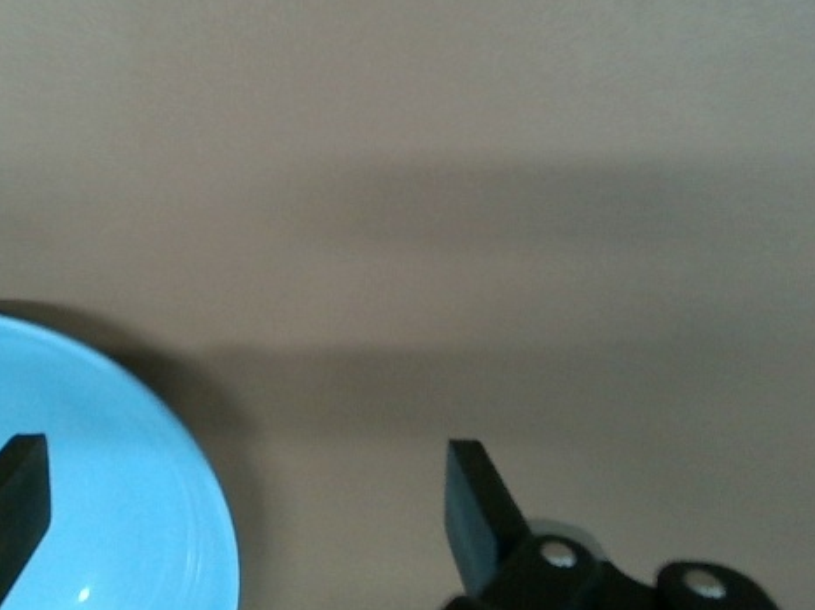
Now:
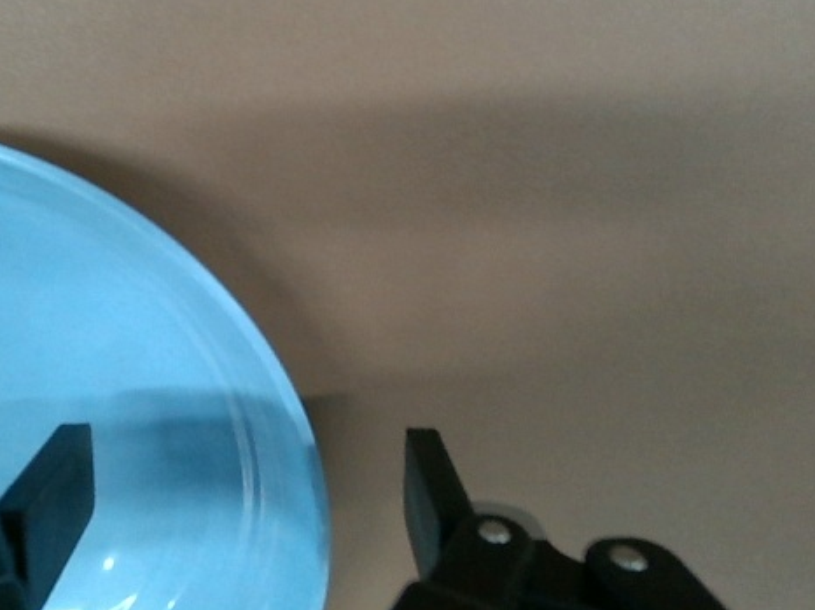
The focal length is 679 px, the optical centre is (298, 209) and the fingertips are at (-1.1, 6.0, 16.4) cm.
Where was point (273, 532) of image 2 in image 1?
[209, 563]
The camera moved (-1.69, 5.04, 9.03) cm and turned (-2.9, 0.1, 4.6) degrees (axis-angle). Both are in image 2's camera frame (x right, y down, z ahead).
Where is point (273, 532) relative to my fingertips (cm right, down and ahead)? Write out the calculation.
Match in image 1: (209, 563)
Lens distortion: small
Corrected for the turn = (209, 563) rotated by (2.9, -0.1, -4.6) degrees = (237, 526)
Parallax in x = 237 − 273 = -36 px
Pixels from centre = 237 − 298 = -61 px
Depth = (focal length × move right − pixels from centre × move ahead) / parallax = (679 × (-1.69) − (-61) × 9.03) / (-36) = (-1147.51 − (-550.83)) / (-36) = -596.68 / (-36) = 16.6 cm
Right of the camera = (x − centre x) × depth / focal length = (273 − 298) × 16.6 / 679 = -0.6 cm
Down from the camera = (y − centre y) × depth / focal length = (532 − 209) × 16.6 / 679 = 7.9 cm
From the fingertips = (right, down, depth) − fingertips = (-0.6, 7.9, 16.6) − (-1.1, 6.0, 16.4) = (0.5, 1.9, 0.2) cm
Would closing now pinch that exact spot? no
